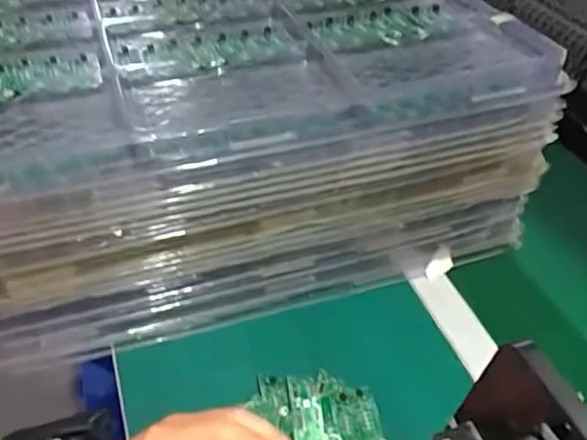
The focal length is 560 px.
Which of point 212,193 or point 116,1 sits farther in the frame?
point 116,1

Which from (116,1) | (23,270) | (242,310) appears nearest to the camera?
(23,270)

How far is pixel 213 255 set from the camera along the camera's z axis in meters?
0.467

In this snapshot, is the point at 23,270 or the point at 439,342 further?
the point at 439,342

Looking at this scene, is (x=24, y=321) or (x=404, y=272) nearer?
(x=24, y=321)

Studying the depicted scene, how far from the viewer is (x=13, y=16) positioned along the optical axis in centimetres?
56.6

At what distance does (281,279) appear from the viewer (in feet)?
1.704

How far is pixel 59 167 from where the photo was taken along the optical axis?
0.381m

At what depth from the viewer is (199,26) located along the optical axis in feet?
1.758

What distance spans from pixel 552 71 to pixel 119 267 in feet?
1.272

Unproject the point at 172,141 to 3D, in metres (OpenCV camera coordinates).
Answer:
(-0.087, -0.056, 0.396)

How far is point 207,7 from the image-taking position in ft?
1.893

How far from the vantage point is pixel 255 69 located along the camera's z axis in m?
0.488

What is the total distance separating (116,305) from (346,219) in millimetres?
209

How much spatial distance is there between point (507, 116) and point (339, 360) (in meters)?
0.285

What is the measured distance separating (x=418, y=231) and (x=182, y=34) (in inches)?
11.72

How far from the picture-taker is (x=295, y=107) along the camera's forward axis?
1.371 ft

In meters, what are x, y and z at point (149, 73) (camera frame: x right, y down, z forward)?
(-0.122, -0.124, 0.469)

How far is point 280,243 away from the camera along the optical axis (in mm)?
487

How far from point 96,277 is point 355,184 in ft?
0.729

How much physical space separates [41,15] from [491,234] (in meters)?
0.518

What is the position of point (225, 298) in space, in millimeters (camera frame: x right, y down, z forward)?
(-61, 70, 502)

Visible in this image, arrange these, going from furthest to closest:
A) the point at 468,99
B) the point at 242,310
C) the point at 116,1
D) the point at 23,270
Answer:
the point at 116,1
the point at 242,310
the point at 468,99
the point at 23,270
